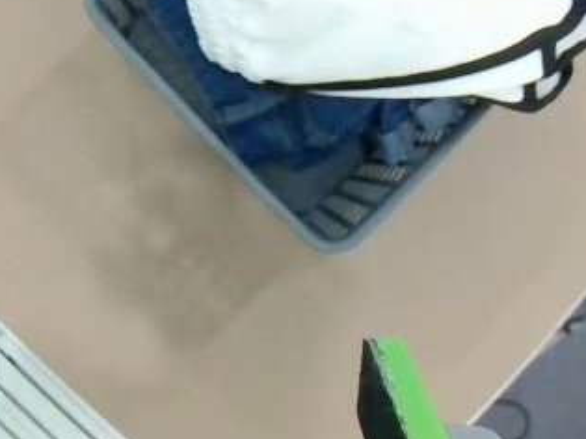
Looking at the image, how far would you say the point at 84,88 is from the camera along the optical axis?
0.487 metres

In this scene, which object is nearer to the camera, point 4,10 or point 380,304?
point 4,10

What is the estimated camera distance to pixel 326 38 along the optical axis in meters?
0.355

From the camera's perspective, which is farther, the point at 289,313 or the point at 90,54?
the point at 289,313

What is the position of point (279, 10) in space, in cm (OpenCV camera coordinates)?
(-0.5, -11.2, 35.4)

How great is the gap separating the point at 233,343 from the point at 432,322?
0.162m

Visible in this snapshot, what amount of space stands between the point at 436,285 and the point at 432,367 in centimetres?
6.8

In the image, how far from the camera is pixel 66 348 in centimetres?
50.0

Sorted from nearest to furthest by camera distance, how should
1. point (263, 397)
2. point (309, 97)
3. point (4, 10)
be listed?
point (309, 97), point (4, 10), point (263, 397)

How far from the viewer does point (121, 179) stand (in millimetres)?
497

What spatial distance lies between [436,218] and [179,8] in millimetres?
257

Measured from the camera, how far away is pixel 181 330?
0.514 m

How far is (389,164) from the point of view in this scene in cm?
44.6

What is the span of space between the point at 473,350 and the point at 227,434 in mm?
214

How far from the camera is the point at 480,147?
54.0 cm

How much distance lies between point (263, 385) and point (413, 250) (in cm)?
16.0

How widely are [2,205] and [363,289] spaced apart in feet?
0.946

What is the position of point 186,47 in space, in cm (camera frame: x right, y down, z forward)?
(-7.2, -12.0, 45.7)

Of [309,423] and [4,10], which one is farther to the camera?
[309,423]

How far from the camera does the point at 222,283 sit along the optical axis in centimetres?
51.6

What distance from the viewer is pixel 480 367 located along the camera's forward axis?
0.554 meters

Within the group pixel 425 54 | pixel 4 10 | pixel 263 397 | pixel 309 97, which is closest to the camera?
pixel 425 54

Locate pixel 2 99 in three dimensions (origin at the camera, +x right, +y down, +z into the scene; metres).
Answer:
(-0.219, -0.092, 0.477)
